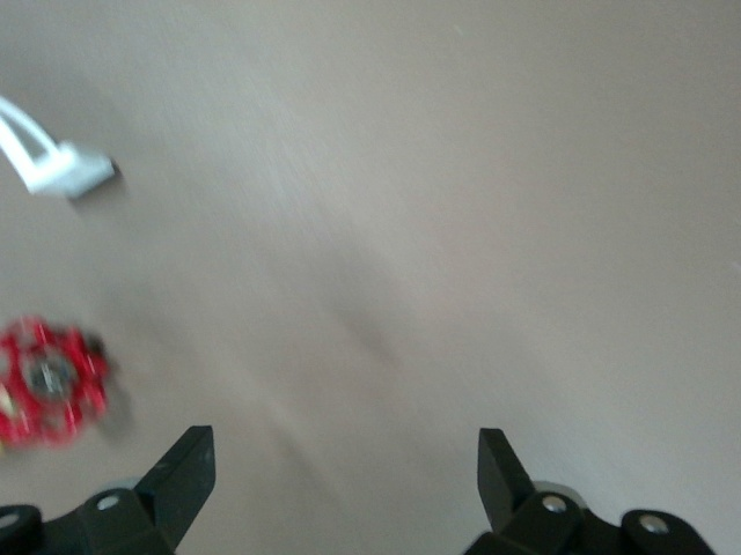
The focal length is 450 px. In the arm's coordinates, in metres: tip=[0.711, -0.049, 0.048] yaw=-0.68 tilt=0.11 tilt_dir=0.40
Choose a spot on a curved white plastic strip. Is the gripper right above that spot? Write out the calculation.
Curved white plastic strip: at (65, 170)
Where the gripper would land: (347, 413)
Offset right in the image ≈ -0.120 m
Offset up in the image ≈ 0.113 m
Image right, in the arm's axes = (cos(yaw), sin(yaw)) = (cos(-0.68), sin(-0.68)) = (0.778, -0.629)
Image up, in the arm's axes = (-sin(yaw), cos(yaw)) = (0.629, 0.778)
Move = offset right * image right + offset up * image up = -0.120 * (0.778, -0.629) + 0.113 * (0.629, 0.778) = (-0.022, 0.163) m
Goal = tip + move = (0.711, -0.049) + (-0.022, 0.163) = (0.689, 0.114) m
Distance to move = sqrt((-0.022)^2 + 0.163^2) = 0.164 m
Lined up (within 0.02 m)? 0.164 >= 0.02, so no
